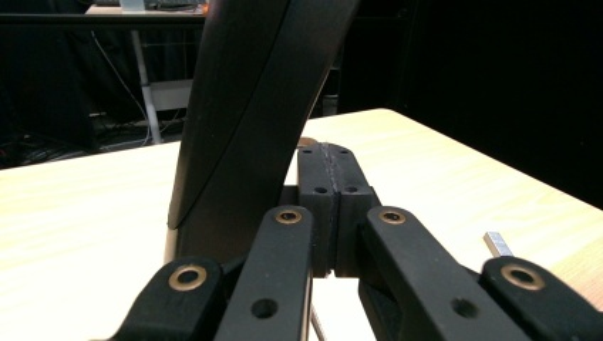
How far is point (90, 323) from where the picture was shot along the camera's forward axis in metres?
0.228

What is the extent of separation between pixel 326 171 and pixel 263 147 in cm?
2.4

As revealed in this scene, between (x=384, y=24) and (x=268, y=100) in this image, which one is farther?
(x=384, y=24)

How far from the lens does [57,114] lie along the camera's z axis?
1.419m

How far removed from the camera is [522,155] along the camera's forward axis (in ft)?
3.171

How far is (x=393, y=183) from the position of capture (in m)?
0.411

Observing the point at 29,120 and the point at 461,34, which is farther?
the point at 29,120

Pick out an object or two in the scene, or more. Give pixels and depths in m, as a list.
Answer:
- lid (249, 107): 0.083 m

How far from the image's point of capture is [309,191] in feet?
0.286

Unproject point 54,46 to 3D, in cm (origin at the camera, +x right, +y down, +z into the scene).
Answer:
(-99.3, -50.2, 123.2)

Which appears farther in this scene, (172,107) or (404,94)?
(172,107)

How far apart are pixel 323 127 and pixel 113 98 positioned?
5.885 ft

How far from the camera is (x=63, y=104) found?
4.521 feet

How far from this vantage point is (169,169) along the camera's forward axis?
0.414m

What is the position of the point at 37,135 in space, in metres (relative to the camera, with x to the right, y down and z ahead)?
(-1.332, -0.177, 1.545)

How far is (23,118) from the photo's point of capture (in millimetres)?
1521

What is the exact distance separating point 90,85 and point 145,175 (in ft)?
6.005

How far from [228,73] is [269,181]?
0.032m
